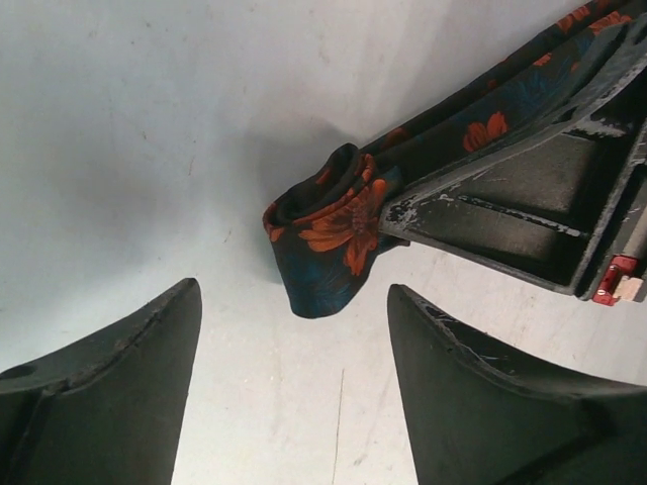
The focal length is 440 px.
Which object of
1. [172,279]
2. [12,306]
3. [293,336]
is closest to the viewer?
[12,306]

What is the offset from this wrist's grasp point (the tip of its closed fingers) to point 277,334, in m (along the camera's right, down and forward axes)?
(-0.009, 0.024, 0.047)

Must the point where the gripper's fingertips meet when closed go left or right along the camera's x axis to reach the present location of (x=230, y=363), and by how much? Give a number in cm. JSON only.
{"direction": "left", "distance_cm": 2.8}

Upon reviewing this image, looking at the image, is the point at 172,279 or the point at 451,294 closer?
the point at 172,279

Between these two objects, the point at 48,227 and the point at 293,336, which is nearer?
the point at 48,227

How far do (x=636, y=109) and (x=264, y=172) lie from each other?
0.135m

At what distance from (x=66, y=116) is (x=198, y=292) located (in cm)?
7.1

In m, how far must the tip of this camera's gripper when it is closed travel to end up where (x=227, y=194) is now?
0.049

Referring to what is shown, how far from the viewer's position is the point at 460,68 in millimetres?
226

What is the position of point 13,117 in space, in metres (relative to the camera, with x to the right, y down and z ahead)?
(-0.094, -0.038, 0.125)

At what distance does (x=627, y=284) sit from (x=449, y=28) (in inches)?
5.53

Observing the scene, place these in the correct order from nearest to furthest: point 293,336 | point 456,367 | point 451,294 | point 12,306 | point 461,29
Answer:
point 456,367, point 12,306, point 293,336, point 461,29, point 451,294

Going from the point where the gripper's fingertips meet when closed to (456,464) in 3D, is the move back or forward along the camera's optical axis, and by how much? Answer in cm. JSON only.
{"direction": "back", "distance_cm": 6.0}

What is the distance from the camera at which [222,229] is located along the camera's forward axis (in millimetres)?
171

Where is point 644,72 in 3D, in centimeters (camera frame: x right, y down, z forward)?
(11.0, -5.8, 15.5)

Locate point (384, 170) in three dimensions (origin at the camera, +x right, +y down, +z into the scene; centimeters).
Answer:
(2.5, -3.0, 18.3)

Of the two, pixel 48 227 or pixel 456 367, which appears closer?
pixel 456 367

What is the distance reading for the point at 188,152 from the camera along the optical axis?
6.19 inches

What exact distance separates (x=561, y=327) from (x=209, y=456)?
0.915 feet

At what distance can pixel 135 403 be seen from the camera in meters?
0.090

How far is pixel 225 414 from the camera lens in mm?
189

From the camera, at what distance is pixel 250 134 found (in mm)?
169

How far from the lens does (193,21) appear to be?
0.489 feet

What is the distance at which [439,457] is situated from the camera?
9.9 cm

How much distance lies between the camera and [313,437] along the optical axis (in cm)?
22.1

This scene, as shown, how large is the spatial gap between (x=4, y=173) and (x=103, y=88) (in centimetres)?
4.1

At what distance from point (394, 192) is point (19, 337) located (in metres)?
0.148
